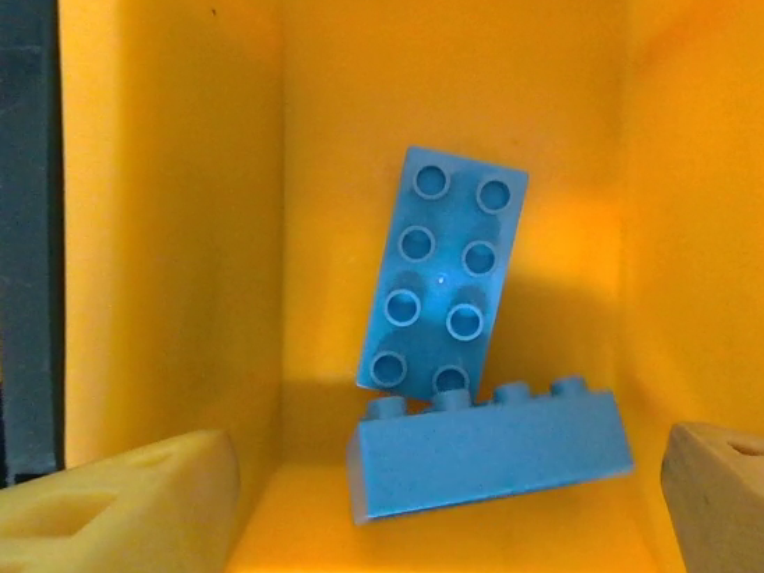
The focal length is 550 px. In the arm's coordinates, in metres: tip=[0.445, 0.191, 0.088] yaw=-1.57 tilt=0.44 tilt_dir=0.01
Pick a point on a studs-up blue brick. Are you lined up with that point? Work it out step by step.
Studs-up blue brick: at (456, 211)
Where the gripper would land: (448, 392)
Gap right in the picture ≈ 0.002 m
Gap up in the picture ≈ 0.045 m
Picture right, in the arm's axes = (cos(yaw), sin(yaw)) = (cos(-1.57), sin(-1.57)) = (0.001, -1.000)
Picture up, in the arm's axes = (-sin(yaw), cos(yaw)) = (1.000, 0.001)
Move = gap right · picture right + gap up · picture up = 0.002 · (0.001, -1.000) + 0.045 · (1.000, 0.001) = (0.045, -0.002) m
New position = tip + move = (0.445, 0.191) + (0.045, -0.002) = (0.490, 0.189) m
Distance to move = √(0.045² + (-0.002)²) = 0.045 m
Lined up (within 0.02 m)? 0.045 ≥ 0.02, so no
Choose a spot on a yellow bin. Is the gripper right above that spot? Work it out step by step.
Yellow bin: at (651, 62)
Where the gripper would land: (448, 392)
Gap right in the picture ≈ 0.053 m
Gap up in the picture ≈ 0.083 m
Picture right, in the arm's axes = (cos(yaw), sin(yaw)) = (cos(-1.57), sin(-1.57)) = (0.001, -1.000)
Picture up, in the arm's axes = (-sin(yaw), cos(yaw)) = (1.000, 0.001)
Move = gap right · picture right + gap up · picture up = 0.053 · (0.001, -1.000) + 0.083 · (1.000, 0.001) = (0.083, -0.053) m
New position = tip + move = (0.445, 0.191) + (0.083, -0.053) = (0.528, 0.138) m
Distance to move = √(0.083² + (-0.053)²) = 0.098 m
Lined up (within 0.02 m)? 0.098 ≥ 0.02, so no
